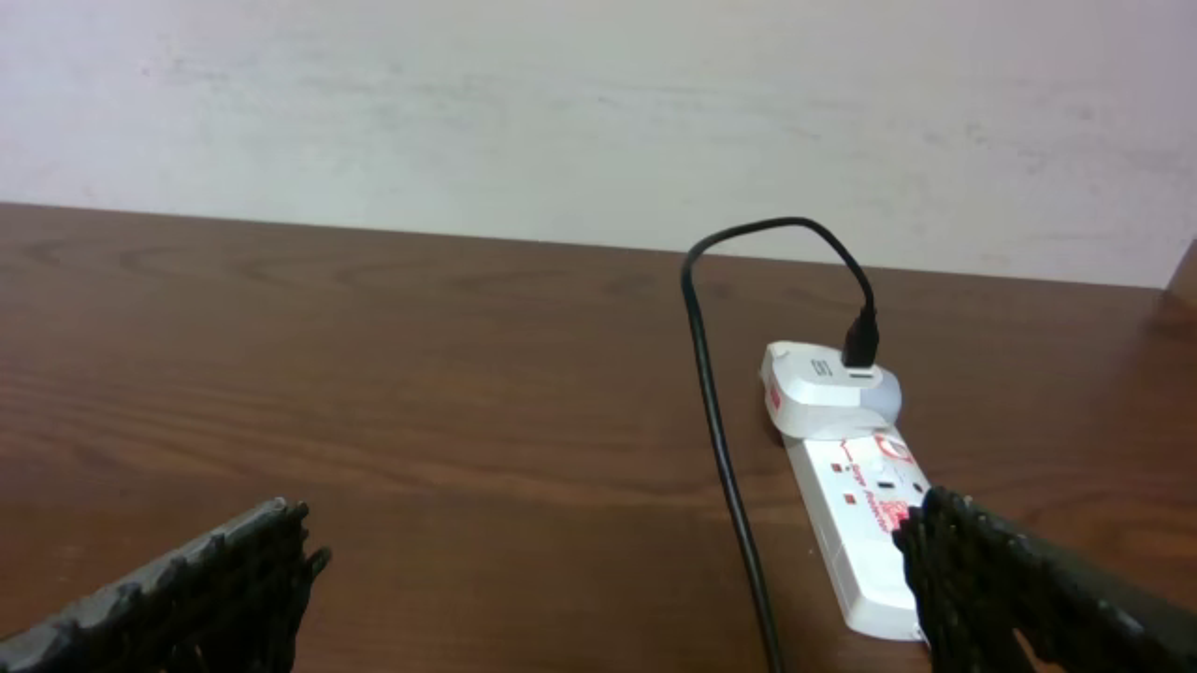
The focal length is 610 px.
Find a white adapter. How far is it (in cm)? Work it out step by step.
Position in the image: (833, 402)
Edge pixels: (807, 505), (916, 465)
Size in the image = √((916 - 807)² + (505 - 465)²) = 116 px
Actual size ≈ 6.1 cm
Distance = focal length × actual size / size in the image = 610 × 6.1 / 116 = 32.1 cm
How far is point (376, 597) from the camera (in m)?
0.262
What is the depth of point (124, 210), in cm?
62.4
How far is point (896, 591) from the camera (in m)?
0.251
